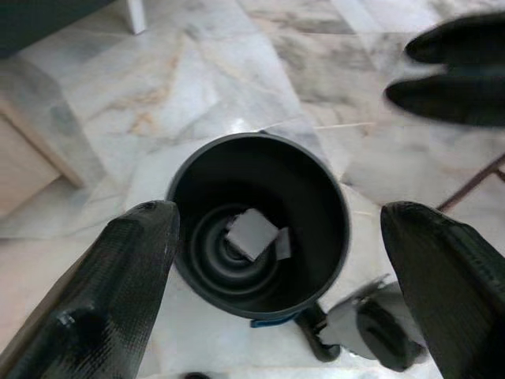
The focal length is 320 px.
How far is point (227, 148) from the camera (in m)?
0.558
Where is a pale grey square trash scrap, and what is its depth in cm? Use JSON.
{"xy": [252, 234], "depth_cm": 75.2}
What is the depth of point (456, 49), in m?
0.170
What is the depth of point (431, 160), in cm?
98.1
